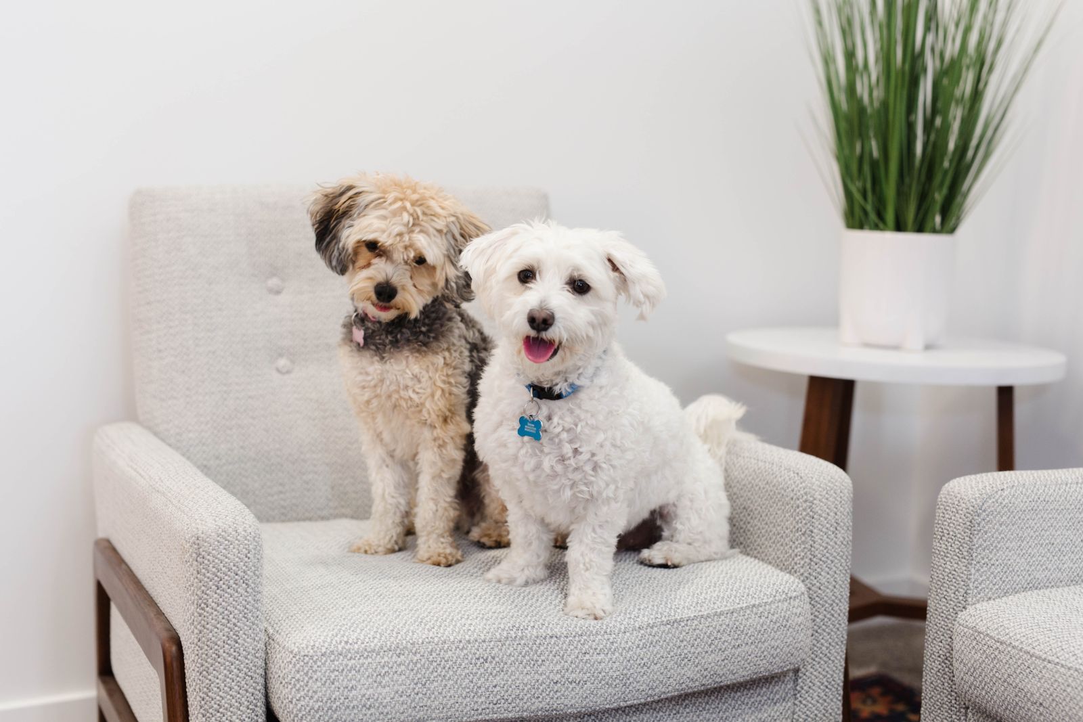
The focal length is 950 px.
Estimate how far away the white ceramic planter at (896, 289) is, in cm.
203.5
